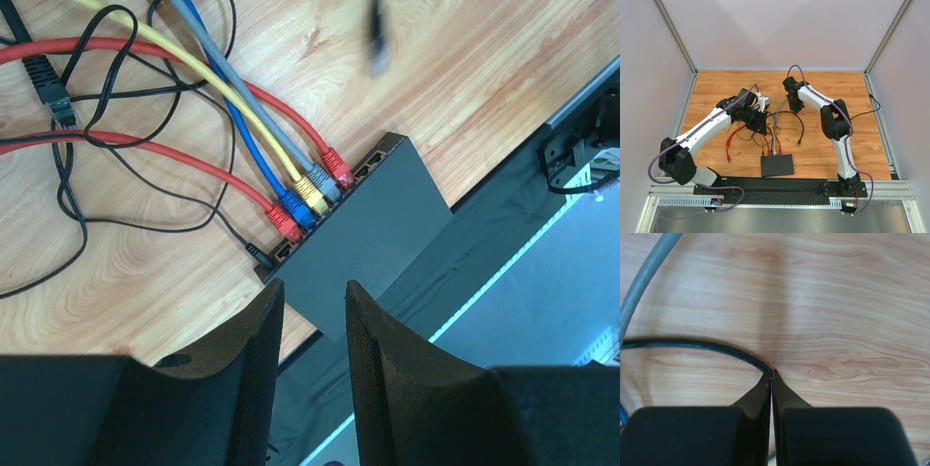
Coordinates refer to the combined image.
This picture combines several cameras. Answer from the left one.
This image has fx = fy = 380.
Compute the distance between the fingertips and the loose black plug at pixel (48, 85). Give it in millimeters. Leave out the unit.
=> 176
